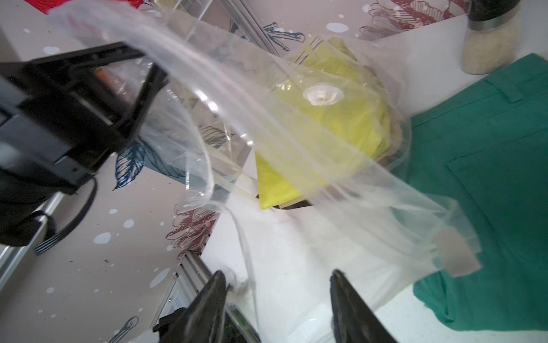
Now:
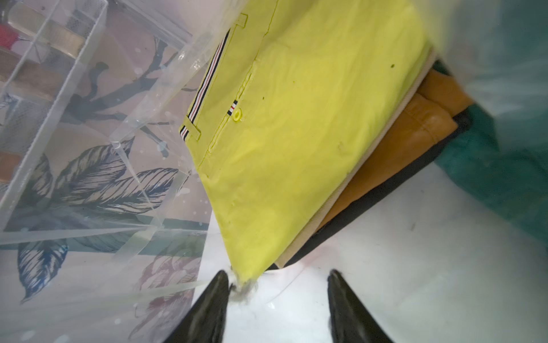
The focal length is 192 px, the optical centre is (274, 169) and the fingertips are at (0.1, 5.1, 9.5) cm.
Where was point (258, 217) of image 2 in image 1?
[280, 182]
